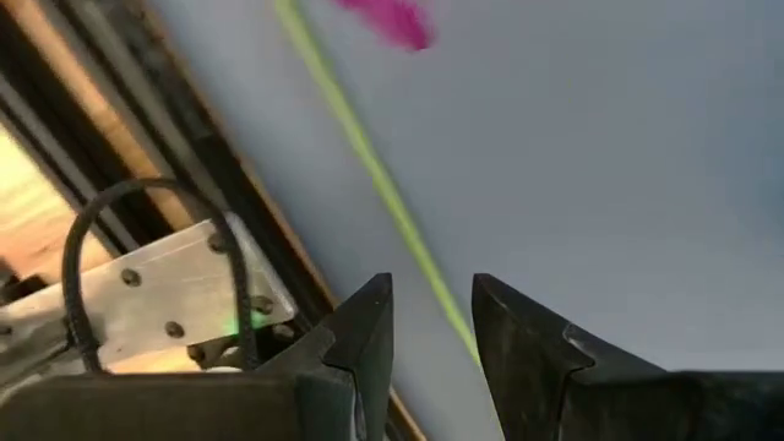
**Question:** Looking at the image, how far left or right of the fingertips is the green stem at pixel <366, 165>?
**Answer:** left: 2 cm

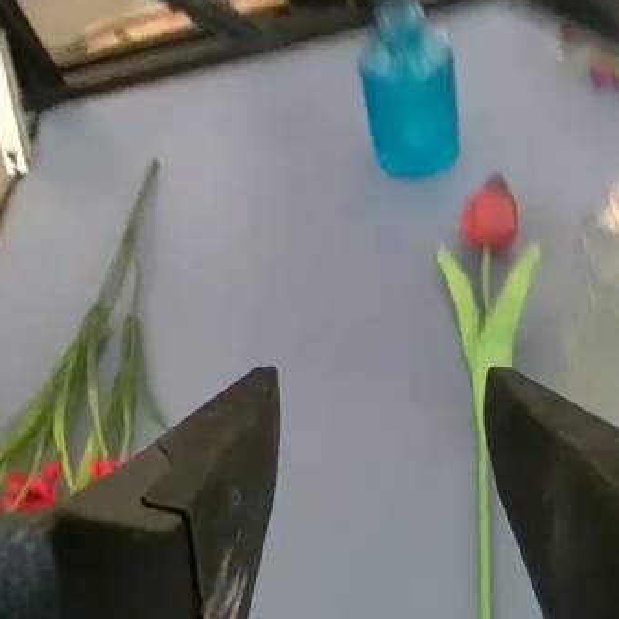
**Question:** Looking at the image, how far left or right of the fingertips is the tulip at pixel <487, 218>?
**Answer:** right: 8 cm

